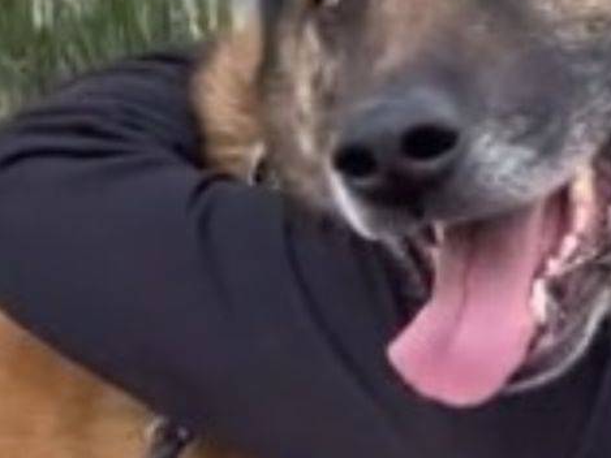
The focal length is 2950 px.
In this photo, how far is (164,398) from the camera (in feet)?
7.55

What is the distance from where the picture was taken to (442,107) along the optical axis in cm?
204

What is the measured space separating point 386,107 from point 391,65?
0.24 ft

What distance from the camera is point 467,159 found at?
2018 millimetres

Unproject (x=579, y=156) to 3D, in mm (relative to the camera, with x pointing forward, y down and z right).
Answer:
(2121, -52, 197)

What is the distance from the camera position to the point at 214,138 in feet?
8.25

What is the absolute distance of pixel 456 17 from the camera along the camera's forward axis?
2.16m

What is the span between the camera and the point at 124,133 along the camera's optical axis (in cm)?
248

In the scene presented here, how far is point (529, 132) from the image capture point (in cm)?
206

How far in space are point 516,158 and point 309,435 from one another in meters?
0.32

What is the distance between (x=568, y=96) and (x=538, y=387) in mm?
220

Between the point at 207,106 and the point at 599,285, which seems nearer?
the point at 599,285

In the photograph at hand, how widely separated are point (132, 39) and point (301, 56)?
5.39 meters

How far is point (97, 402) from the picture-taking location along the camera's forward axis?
2.48 m

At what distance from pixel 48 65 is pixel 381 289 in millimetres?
5982

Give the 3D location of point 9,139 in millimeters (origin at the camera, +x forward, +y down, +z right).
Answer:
(2452, -74, -245)

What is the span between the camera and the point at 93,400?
2.48 meters

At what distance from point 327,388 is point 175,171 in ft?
0.85

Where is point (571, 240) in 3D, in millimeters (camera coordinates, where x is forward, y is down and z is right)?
(2132, 8, 192)
